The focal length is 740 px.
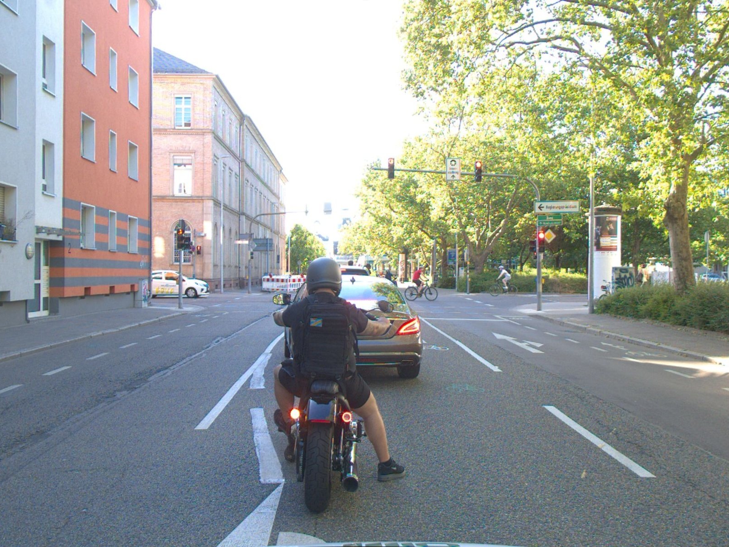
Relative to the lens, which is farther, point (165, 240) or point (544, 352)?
point (165, 240)

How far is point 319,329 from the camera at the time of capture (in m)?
4.86

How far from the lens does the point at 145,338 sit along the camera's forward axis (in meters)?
17.2

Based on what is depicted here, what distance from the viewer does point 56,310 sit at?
21868 mm

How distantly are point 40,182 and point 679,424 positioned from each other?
1782 cm

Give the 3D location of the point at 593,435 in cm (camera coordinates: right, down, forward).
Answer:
(219, 147, 706)

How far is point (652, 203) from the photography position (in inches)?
849

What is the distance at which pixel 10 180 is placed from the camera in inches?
716

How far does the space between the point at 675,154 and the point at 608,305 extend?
635 centimetres

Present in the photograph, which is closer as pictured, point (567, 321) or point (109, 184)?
point (567, 321)

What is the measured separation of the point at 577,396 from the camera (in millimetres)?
9352

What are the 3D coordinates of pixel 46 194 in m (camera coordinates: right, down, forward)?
(-8.85, -2.09, 20.44)

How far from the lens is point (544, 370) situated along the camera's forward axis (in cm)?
1177

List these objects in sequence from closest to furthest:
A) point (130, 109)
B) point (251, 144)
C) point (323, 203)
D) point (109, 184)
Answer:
point (109, 184) < point (130, 109) < point (323, 203) < point (251, 144)

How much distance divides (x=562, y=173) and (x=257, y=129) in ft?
91.3

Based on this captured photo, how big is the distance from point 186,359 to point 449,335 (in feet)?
22.6

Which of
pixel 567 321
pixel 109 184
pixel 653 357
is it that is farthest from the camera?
pixel 109 184

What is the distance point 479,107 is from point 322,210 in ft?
94.6

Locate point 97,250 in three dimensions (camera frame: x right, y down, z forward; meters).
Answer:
(-8.92, -0.72, 24.58)

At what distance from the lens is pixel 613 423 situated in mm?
7711

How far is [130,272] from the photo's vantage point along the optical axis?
92.8 feet

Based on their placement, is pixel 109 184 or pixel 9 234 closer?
pixel 9 234

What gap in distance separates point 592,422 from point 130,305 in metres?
24.1
